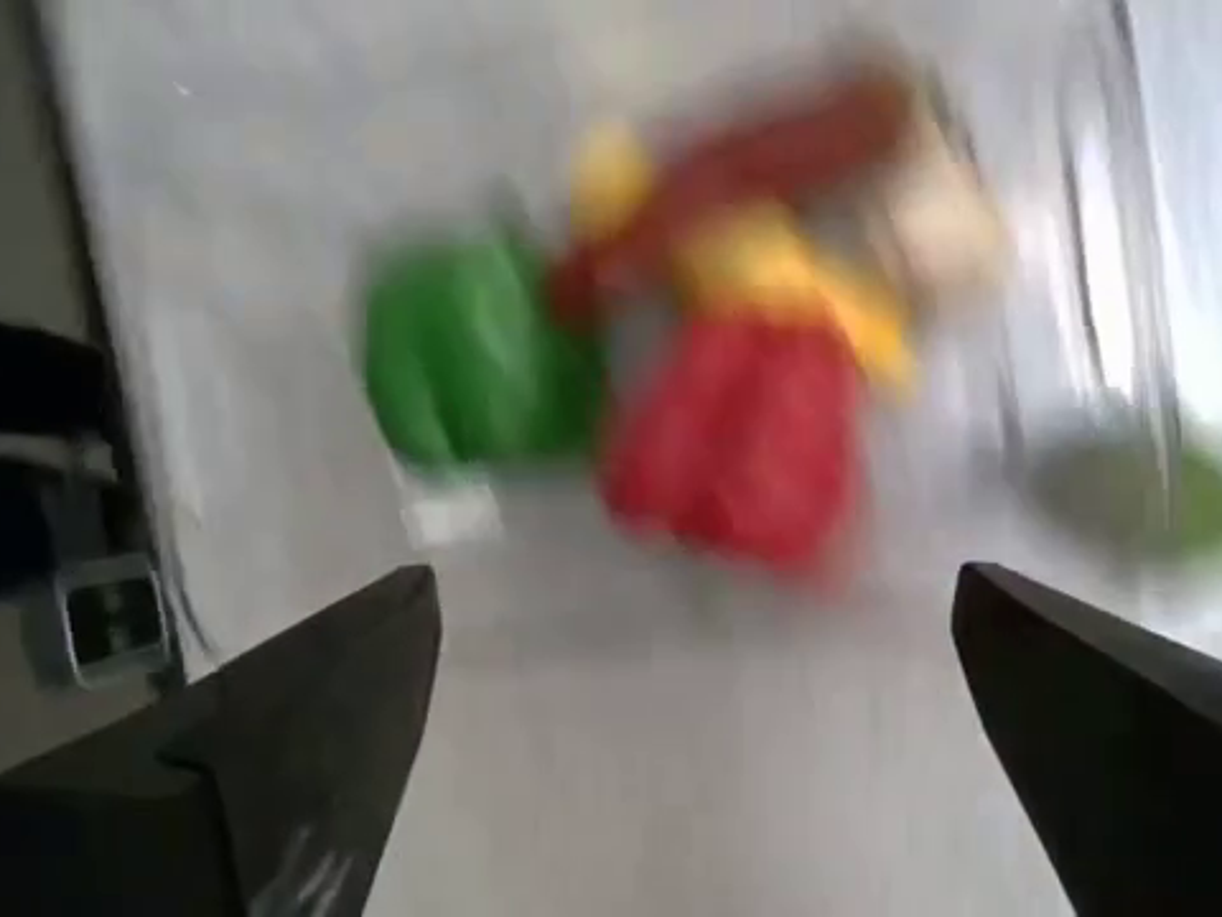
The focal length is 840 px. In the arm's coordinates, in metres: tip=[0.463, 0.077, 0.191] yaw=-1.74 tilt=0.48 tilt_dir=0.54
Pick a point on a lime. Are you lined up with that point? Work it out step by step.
Lime: pixel (1134, 485)
Going straight down, the gripper lands at: (792, 538)
Error right in the picture ≈ 0.093 m
Error up in the picture ≈ 0.012 m
Picture right, in the arm's axes = (cos(yaw), sin(yaw)) = (cos(-1.74), sin(-1.74)) = (-0.168, -0.986)
Picture up, in the arm's axes = (-sin(yaw), cos(yaw)) = (0.986, -0.168)
Move = error right * picture right + error up * picture up = 0.093 * (-0.168, -0.986) + 0.012 * (0.986, -0.168) = (-0.004, -0.094) m
New position = tip + move = (0.463, 0.077) + (-0.004, -0.094) = (0.459, -0.017) m
Length of the move = sqrt((-0.004)^2 + (-0.094)^2) = 0.094 m
Lined up (within 0.02 m)? 0.094 >= 0.02, so no
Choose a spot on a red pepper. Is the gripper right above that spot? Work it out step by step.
Red pepper: pixel (739, 447)
Going straight down, the gripper lands at: (792, 538)
Error right in the picture ≈ -0.012 m
Error up in the picture ≈ 0.022 m
Picture right, in the arm's axes = (cos(yaw), sin(yaw)) = (cos(-1.74), sin(-1.74)) = (-0.168, -0.986)
Picture up, in the arm's axes = (-sin(yaw), cos(yaw)) = (0.986, -0.168)
Move = error right * picture right + error up * picture up = -0.012 * (-0.168, -0.986) + 0.022 * (0.986, -0.168) = (0.024, 0.008) m
New position = tip + move = (0.463, 0.077) + (0.024, 0.008) = (0.487, 0.085) m
Length of the move = sqrt(0.024^2 + 0.008^2) = 0.025 m
Lined up (within 0.02 m)? 0.025 >= 0.02, so no
